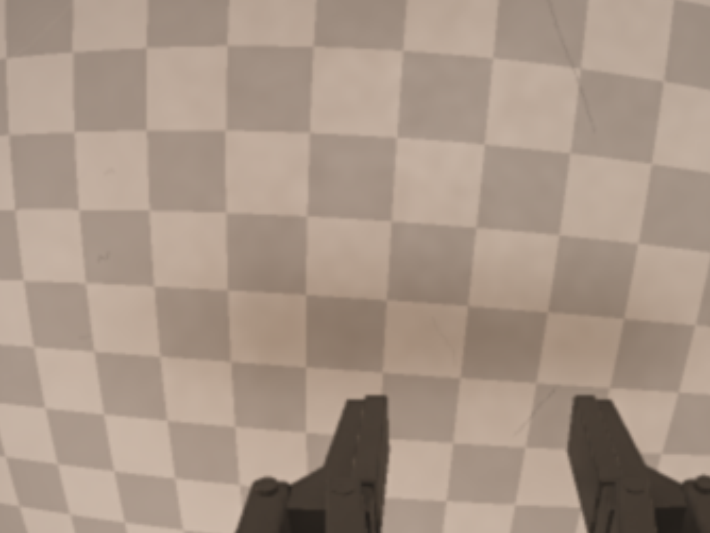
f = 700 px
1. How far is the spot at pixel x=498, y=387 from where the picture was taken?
about 216 mm
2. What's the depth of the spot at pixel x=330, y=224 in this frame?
about 204 mm
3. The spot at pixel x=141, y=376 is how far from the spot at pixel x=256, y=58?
about 111 mm
